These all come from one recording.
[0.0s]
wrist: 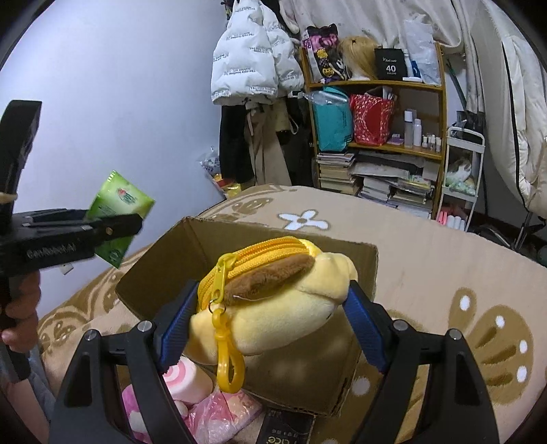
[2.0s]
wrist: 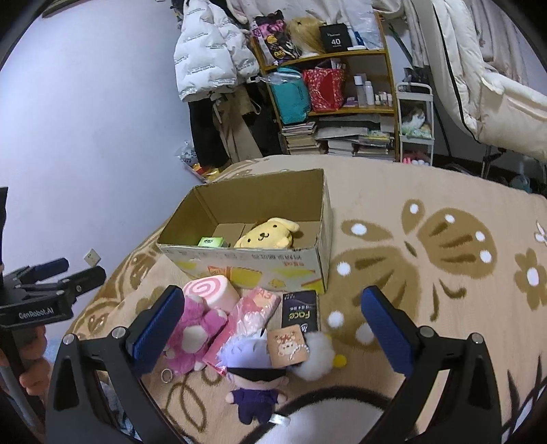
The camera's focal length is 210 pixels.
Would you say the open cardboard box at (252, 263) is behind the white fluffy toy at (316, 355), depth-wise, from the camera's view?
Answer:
Yes
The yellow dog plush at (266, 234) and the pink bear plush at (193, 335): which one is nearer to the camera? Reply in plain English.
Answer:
The pink bear plush is nearer the lens.
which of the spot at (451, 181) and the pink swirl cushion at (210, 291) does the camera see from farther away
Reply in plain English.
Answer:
The spot at (451, 181).
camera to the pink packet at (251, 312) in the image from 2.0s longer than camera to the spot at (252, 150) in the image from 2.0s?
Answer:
No
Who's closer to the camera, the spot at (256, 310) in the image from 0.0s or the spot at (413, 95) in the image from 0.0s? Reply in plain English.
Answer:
Closer: the spot at (256, 310) in the image from 0.0s
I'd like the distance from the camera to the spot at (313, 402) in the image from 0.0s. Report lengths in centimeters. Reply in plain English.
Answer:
Roughly 15.0 cm from the viewpoint.
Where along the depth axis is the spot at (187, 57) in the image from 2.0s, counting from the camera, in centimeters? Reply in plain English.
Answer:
Close to 70.4 cm.
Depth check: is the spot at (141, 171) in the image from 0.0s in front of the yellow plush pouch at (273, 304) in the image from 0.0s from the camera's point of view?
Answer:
No
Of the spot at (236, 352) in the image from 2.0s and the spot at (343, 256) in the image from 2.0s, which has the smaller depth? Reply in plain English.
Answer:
The spot at (236, 352) in the image from 2.0s sits closer.
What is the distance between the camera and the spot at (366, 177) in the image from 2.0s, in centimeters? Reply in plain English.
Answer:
The spot at (366, 177) in the image from 2.0s sits about 45.1 cm away.
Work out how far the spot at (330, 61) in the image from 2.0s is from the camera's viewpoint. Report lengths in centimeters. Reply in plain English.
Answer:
Roughly 79.8 cm.
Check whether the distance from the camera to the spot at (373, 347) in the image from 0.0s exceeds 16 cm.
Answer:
No
